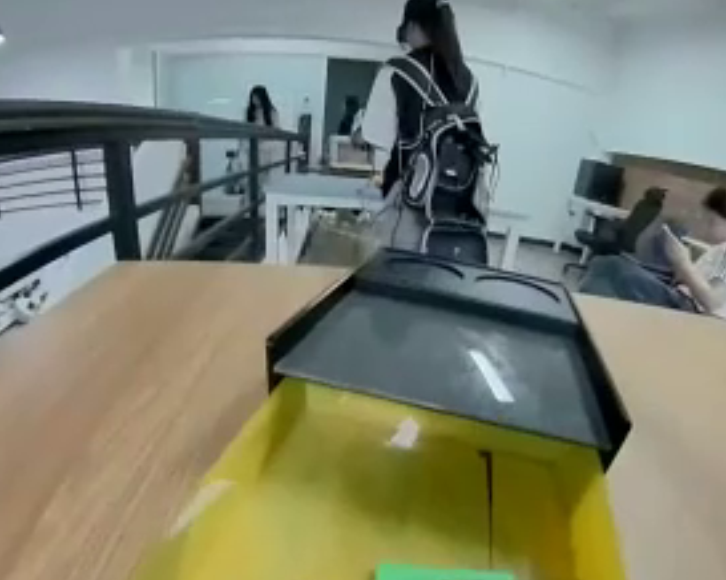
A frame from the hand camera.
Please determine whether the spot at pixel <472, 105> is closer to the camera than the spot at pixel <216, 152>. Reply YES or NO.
YES.
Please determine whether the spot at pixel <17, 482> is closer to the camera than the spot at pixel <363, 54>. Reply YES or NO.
YES.
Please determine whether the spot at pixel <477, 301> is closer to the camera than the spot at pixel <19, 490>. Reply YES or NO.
NO.
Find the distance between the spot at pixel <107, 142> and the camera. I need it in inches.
Approximately 29.4 in.
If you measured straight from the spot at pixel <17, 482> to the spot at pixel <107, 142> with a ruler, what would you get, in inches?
Approximately 29.7 in.
